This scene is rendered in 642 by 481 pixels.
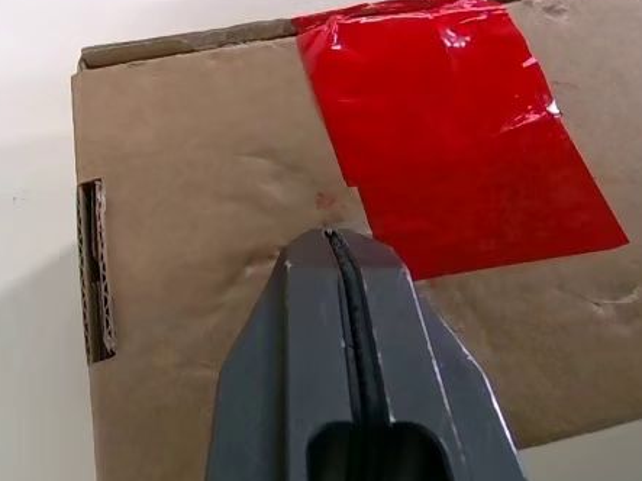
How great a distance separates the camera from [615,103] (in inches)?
4.76

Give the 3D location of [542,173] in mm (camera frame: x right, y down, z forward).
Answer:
(43, -13, 113)

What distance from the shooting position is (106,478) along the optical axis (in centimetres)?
8.7

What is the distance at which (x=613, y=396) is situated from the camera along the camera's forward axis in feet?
0.313

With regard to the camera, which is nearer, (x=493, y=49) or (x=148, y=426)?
(x=148, y=426)

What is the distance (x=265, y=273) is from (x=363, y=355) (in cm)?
4.0

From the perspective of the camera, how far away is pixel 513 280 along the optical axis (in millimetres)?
103

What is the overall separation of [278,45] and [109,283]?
63 mm

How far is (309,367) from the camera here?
0.062 metres

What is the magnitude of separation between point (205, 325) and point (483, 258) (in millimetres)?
51

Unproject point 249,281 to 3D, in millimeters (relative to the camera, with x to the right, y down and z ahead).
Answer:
(-13, 7, 101)

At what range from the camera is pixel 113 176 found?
11.1 centimetres

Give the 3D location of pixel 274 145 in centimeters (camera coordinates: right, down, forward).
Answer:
(-0.9, -1.9, 11.3)

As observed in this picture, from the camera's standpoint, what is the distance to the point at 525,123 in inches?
4.61

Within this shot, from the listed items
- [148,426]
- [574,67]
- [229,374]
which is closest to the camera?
[229,374]

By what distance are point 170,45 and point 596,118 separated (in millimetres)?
93

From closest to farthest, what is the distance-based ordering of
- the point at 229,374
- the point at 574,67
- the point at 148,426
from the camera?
the point at 229,374 → the point at 148,426 → the point at 574,67

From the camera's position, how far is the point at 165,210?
0.350 ft

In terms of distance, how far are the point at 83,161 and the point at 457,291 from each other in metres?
0.077

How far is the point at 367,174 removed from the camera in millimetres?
111

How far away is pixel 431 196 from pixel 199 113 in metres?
0.050

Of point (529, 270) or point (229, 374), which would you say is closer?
point (229, 374)
